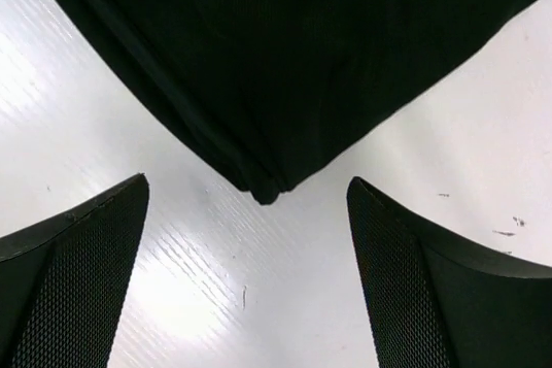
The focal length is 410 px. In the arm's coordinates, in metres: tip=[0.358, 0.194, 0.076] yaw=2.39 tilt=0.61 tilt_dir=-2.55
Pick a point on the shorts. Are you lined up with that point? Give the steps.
Shorts: at (264, 43)
Going straight down, the gripper lands at: (237, 151)
Offset right in the picture: about 0.012 m
Offset up in the picture: about 0.048 m
Picture right, in the arm's axes = (cos(yaw), sin(yaw)) = (cos(2.39), sin(2.39)) = (-0.731, 0.683)
Picture up, in the arm's axes = (-sin(yaw), cos(yaw)) = (-0.683, -0.731)
Move = offset right * picture right + offset up * picture up = 0.012 * (-0.731, 0.683) + 0.048 * (-0.683, -0.731) = (-0.042, -0.027) m
New position = tip + move = (0.358, 0.194) + (-0.042, -0.027) = (0.316, 0.167) m
Length of the move = sqrt((-0.042)^2 + (-0.027)^2) = 0.050 m
Lined up (within 0.02 m)? 0.050 >= 0.02, so no
